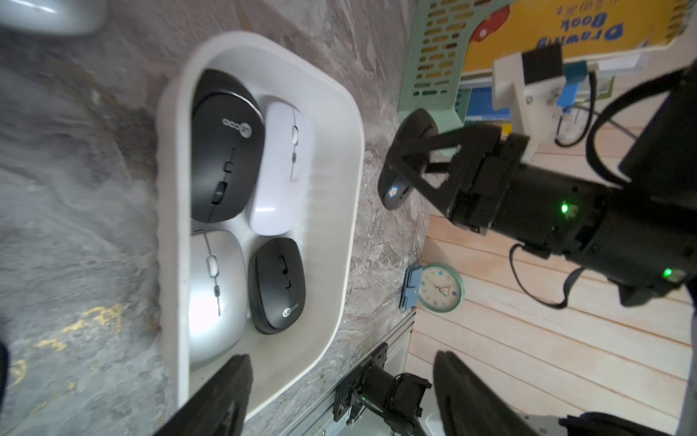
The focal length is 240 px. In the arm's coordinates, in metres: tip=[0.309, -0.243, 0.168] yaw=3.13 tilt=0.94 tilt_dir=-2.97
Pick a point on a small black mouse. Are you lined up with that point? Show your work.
Small black mouse: pixel (277, 273)
Going straight down, the gripper lands at: (188, 262)
Gap right in the image ≈ 0.069 m
Gap up in the image ≈ -0.039 m
Image right, in the arm's axes = (cos(yaw), sin(yaw)) = (cos(3.13), sin(3.13)) = (-1.000, 0.012)
Image up, in the arm's axes = (-sin(yaw), cos(yaw)) = (-0.012, -1.000)
Move = gap right × image right + gap up × image up = 0.069 × (-1.000, 0.012) + (-0.039) × (-0.012, -1.000) = (-0.069, 0.040) m
New position = tip + move = (0.309, -0.243) + (-0.069, 0.040) = (0.240, -0.203) m
Length of the move = √((-0.069)² + 0.040²) = 0.080 m
Lined up (within 0.02 m)? 0.080 ≥ 0.02, so no
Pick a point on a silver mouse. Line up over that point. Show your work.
Silver mouse: pixel (219, 271)
Going straight down, the gripper lands at: (188, 262)
Gap right in the image ≈ 0.017 m
Gap up in the image ≈ -0.014 m
Image right, in the arm's axes = (cos(yaw), sin(yaw)) = (cos(3.13), sin(3.13)) = (-1.000, 0.012)
Image up, in the arm's axes = (-sin(yaw), cos(yaw)) = (-0.012, -1.000)
Move = gap right × image right + gap up × image up = 0.017 × (-1.000, 0.012) + (-0.014) × (-0.012, -1.000) = (-0.017, 0.014) m
New position = tip + move = (0.309, -0.243) + (-0.017, 0.014) = (0.292, -0.229) m
Length of the move = √((-0.017)² + 0.014²) = 0.022 m
Lined up before the move (within 0.02 m)? 0.022 ≥ 0.02, so no
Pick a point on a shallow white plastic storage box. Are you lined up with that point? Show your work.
Shallow white plastic storage box: pixel (277, 76)
Going straight down, the gripper lands at: (188, 262)
Gap right in the image ≈ 0.072 m
Gap up in the image ≈ 0.116 m
Image right, in the arm's axes = (cos(yaw), sin(yaw)) = (cos(3.13), sin(3.13)) = (-1.000, 0.012)
Image up, in the arm's axes = (-sin(yaw), cos(yaw)) = (-0.012, -1.000)
Move = gap right × image right + gap up × image up = 0.072 × (-1.000, 0.012) + 0.116 × (-0.012, -1.000) = (-0.073, -0.115) m
New position = tip + move = (0.309, -0.243) + (-0.073, -0.115) = (0.236, -0.358) m
Length of the move = √((-0.073)² + (-0.115)²) = 0.136 m
Lined up (within 0.02 m)? 0.136 ≥ 0.02, so no
